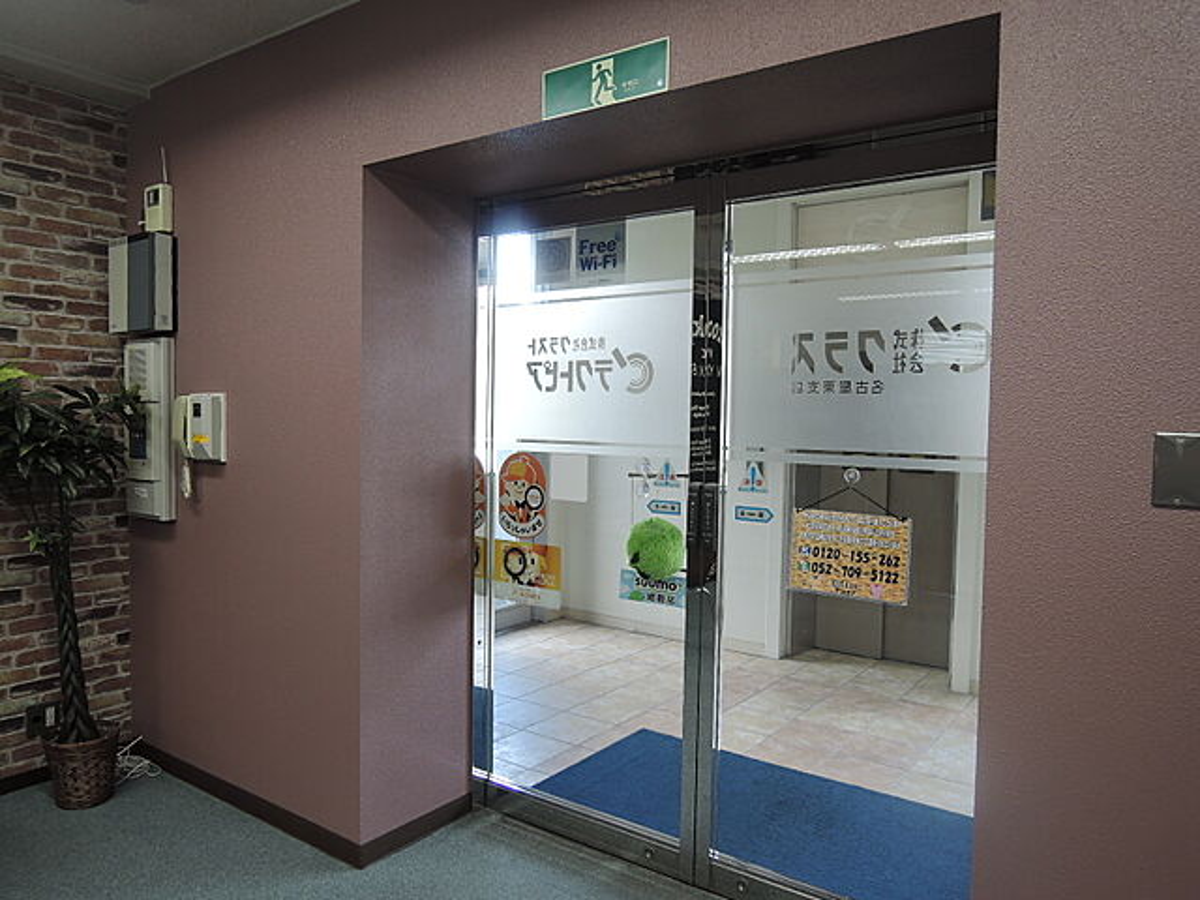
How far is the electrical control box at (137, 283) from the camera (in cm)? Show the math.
Edges: (142, 232), (141, 335)
True size across the view ≈ 38.8 cm
Size in pixels = √((142 − 141)² + (335 − 232)²) = 103 px
Focal length ≈ 830 px
Depth = focal length × true size ÷ size in pixels = 830 × 38.8 ÷ 103 = 312.7 cm
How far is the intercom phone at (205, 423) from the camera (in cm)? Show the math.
Edges: (201, 392), (201, 462)
True size across the view ≈ 24.8 cm
Size in pixels = 462 − 392 = 70 px
Depth = focal length × true size ÷ size in pixels = 830 × 24.8 ÷ 70 = 294.1 cm
